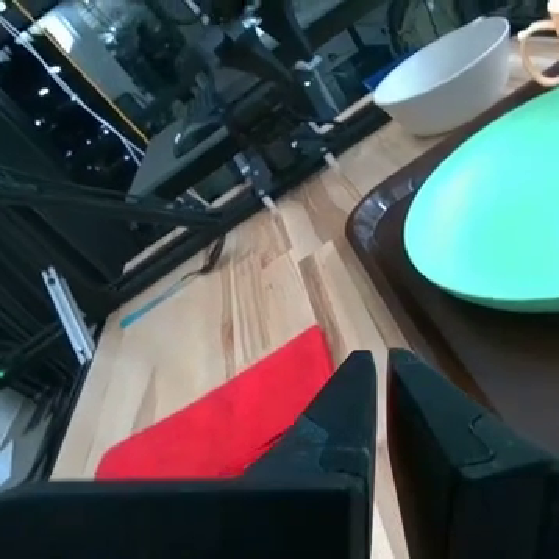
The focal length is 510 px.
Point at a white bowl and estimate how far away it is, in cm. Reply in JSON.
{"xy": [441, 88], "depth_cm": 53.2}
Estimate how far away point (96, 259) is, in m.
0.800
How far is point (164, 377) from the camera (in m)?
0.526
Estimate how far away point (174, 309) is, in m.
0.652
